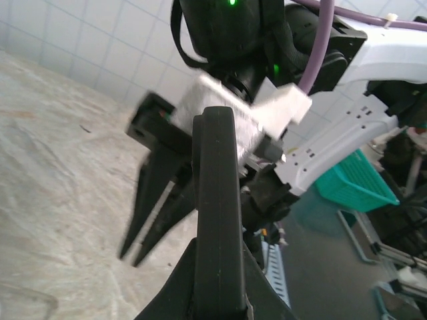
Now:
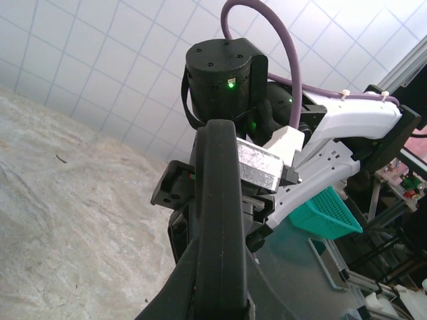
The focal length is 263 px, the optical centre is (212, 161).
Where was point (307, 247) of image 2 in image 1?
[336, 218]
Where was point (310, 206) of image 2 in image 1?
[340, 175]
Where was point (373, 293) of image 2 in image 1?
[407, 267]
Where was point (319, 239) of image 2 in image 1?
[349, 210]
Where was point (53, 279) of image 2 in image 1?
[80, 241]
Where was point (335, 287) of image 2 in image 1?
[365, 259]
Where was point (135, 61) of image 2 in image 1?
[154, 26]
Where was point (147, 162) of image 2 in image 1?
hidden
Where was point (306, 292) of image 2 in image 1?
[333, 263]
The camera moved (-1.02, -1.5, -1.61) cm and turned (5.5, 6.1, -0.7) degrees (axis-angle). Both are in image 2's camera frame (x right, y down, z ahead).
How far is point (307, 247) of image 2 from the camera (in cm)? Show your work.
Match in image 1: (336, 218)
Lens distortion: small
Without the rotation = (336, 218) rotated by (-5.5, -6.1, 0.7) degrees = (305, 243)
Shift in y = 243 − 247 = -4 px, too small to triangulate
Depth by eye ≈ 81.2 cm
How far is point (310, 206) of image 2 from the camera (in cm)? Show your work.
Match in image 1: (340, 175)
Lens distortion: small
Without the rotation = (340, 175) rotated by (-5.5, -6.1, 0.7) degrees = (308, 201)
Shift in y = 201 − 206 = -5 px, too small to triangulate
Depth by eye ≈ 81.4 cm
